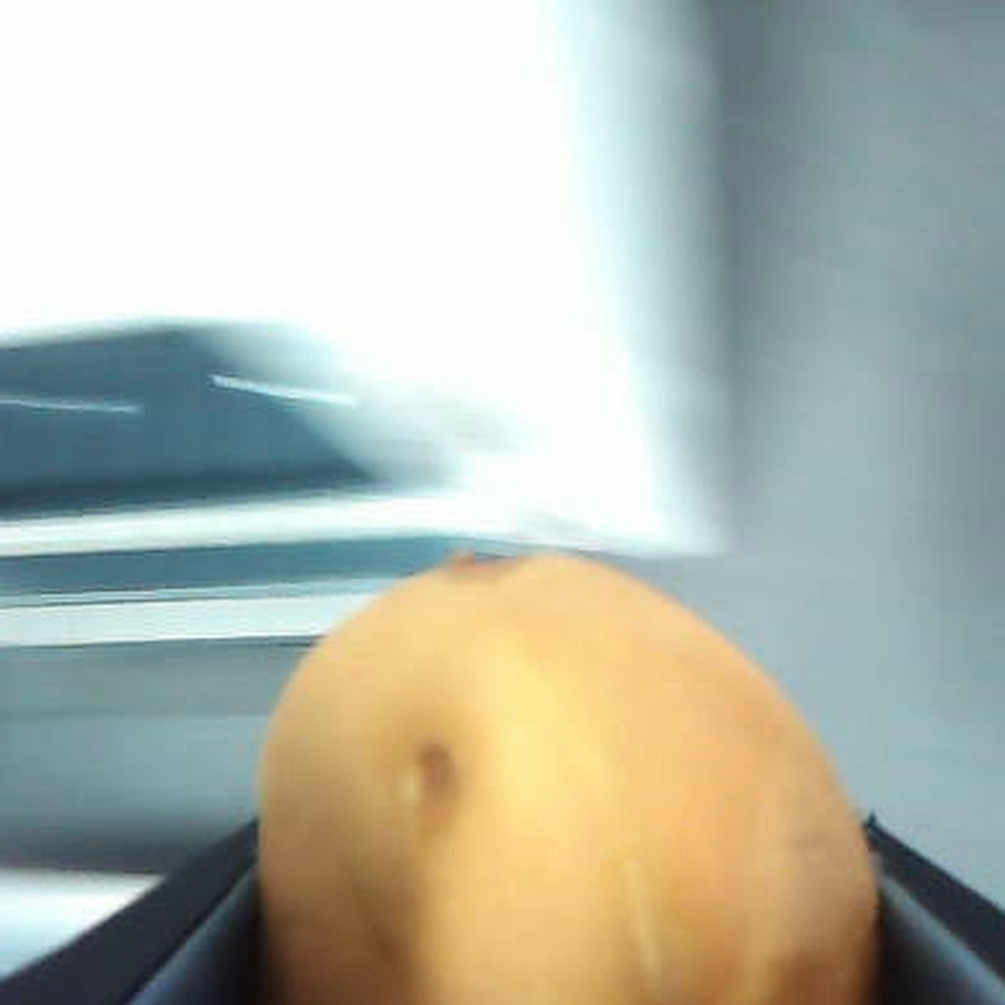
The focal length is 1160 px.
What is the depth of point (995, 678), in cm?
39.4
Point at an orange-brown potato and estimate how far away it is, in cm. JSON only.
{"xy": [567, 877], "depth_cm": 8.5}
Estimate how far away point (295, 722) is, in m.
0.101
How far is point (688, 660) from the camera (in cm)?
10.2
